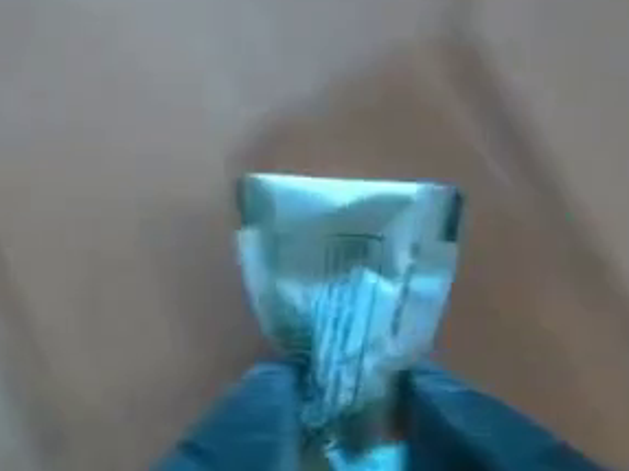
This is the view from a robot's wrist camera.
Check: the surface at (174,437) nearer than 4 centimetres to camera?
no
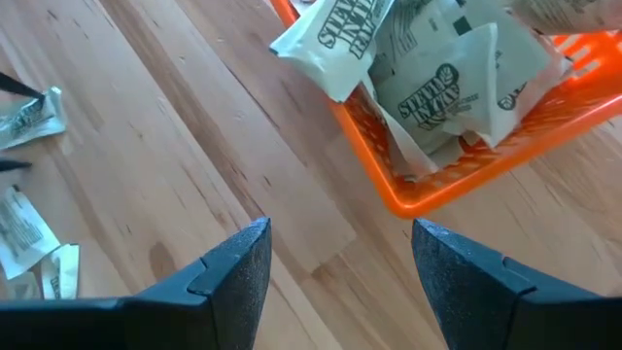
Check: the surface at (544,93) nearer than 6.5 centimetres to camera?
no
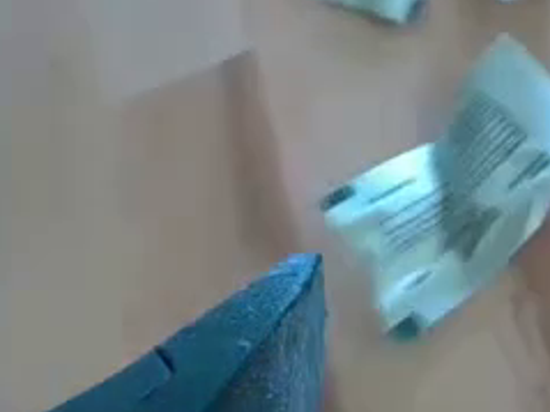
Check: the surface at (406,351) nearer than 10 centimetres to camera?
no
